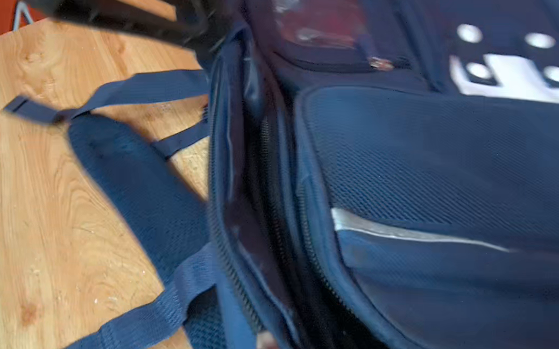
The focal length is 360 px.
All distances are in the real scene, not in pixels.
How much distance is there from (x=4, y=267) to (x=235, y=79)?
23.0cm

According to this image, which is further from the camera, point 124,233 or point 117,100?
point 117,100

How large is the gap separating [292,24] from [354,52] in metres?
0.059

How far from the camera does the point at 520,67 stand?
0.286m

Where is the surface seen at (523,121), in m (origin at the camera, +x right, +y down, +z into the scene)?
(0.140, -0.028, 0.221)

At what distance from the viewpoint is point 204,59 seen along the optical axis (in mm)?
201

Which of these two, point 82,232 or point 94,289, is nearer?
point 94,289

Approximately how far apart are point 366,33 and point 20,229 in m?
0.322

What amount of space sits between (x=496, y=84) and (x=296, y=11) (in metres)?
0.168

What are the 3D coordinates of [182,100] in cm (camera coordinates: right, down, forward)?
(-9.6, -6.8, 35.0)

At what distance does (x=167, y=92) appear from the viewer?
339 mm

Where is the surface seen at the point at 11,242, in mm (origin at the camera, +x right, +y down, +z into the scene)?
(-215, 51, 274)

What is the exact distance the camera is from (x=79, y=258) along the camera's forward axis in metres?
0.265

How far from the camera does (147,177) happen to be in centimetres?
29.5

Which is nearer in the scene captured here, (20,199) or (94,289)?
(94,289)

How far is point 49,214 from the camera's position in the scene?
287 mm

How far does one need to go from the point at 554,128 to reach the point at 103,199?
32.0 centimetres

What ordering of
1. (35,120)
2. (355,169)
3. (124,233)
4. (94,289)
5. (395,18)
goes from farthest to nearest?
(35,120), (395,18), (124,233), (94,289), (355,169)

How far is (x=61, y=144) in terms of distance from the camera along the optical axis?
327 mm

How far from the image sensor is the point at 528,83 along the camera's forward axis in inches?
10.91

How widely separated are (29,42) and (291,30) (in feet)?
1.067

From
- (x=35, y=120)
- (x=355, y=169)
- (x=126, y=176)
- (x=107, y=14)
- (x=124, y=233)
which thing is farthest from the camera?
(x=35, y=120)

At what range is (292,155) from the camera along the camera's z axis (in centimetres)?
18.7
